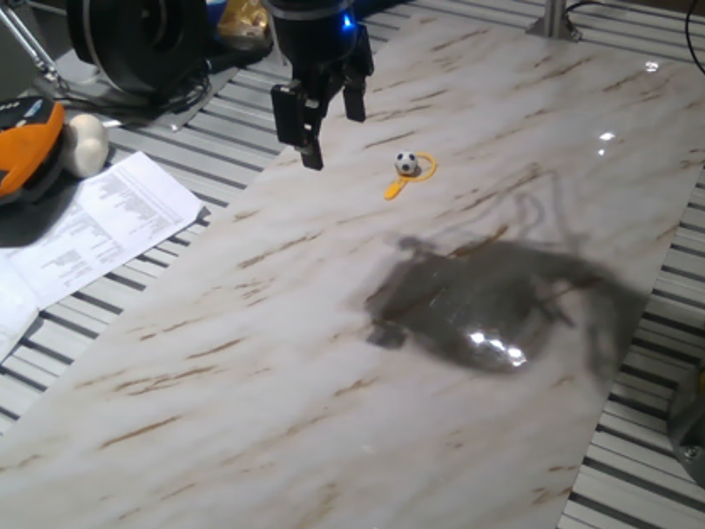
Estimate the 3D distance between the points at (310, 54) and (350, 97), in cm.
12.5
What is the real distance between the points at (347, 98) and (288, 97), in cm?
13.4
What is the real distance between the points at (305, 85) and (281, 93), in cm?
2.7
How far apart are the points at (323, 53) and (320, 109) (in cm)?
5.9
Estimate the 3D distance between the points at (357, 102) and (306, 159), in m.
0.098
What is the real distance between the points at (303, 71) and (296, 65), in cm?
0.9
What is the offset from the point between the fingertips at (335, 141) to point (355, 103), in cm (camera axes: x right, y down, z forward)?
2.1, -4.2, 0.8
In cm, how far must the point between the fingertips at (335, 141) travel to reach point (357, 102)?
5.0
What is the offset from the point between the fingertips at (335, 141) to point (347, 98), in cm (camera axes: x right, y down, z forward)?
1.2, -4.8, 0.9
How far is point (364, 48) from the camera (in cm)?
81.2
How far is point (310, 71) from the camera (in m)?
0.740
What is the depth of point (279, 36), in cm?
72.7
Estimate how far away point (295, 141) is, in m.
0.758
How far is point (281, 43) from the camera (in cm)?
73.2
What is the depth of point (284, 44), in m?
0.728
